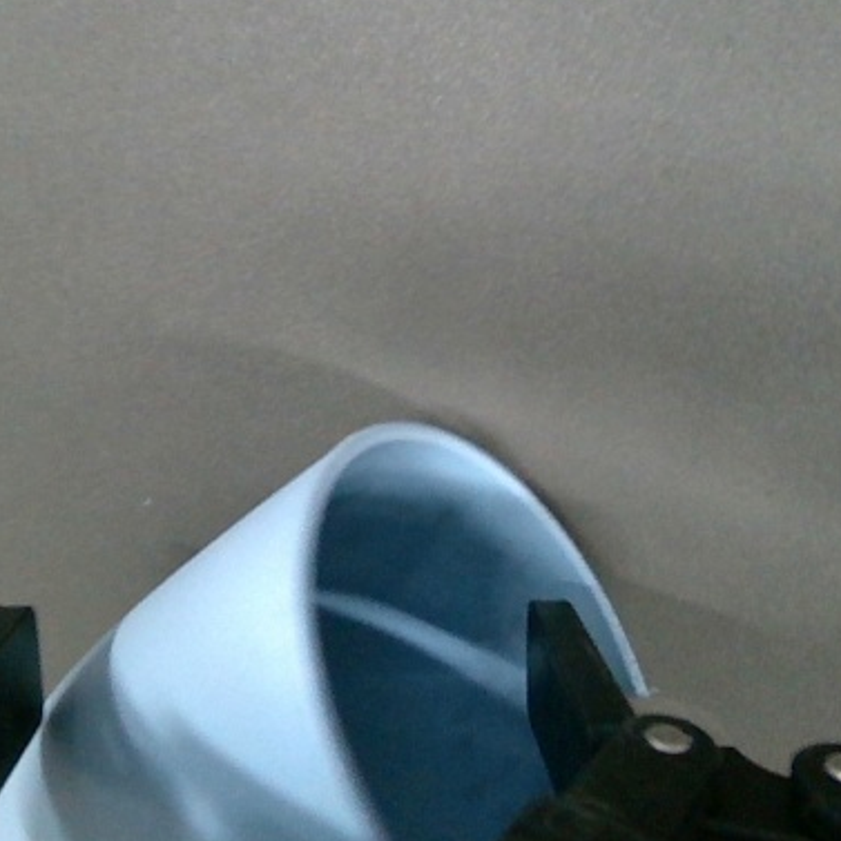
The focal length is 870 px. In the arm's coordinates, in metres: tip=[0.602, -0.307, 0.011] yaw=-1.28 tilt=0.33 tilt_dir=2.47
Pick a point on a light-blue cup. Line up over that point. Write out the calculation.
Light-blue cup: pixel (224, 683)
Spot straight below the gripper: (304, 630)
Error right in the image ≈ 0.006 m (as if seen from straight overhead; perspective puts the point's pixel left of the landing spot)
Error up in the image ≈ 0.027 m (as if seen from straight overhead; perspective puts the point's pixel below the landing spot)
Image right, in the arm's axes = (cos(yaw), sin(yaw)) = (cos(-1.28), sin(-1.28)) = (0.287, -0.958)
Image up, in the arm's axes = (-sin(yaw), cos(yaw)) = (0.958, 0.287)
Move = error right × image right + error up × image up = 0.006 × (0.287, -0.958) + 0.027 × (0.958, 0.287) = (0.028, 0.002) m
Goal = tip + move = (0.602, -0.307) + (0.028, 0.002) = (0.630, -0.305) m
Length of the move = √(0.028² + 0.002²) = 0.028 m
Lined up before the move (within 0.02 m)? 0.028 ≥ 0.02, so no
